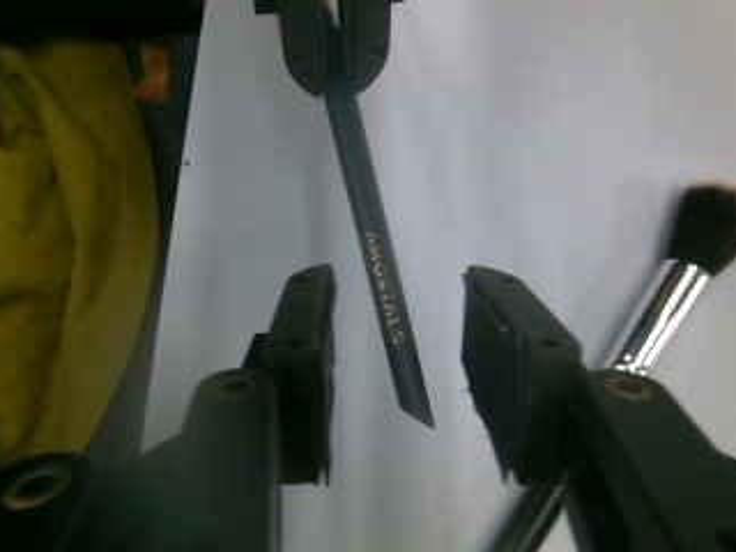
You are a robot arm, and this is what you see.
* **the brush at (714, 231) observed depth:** 0.157 m
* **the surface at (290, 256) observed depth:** 0.180 m
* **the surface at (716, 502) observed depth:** 0.050 m
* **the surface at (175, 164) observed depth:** 0.295 m
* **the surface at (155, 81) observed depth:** 0.308 m
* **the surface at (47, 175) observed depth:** 0.242 m
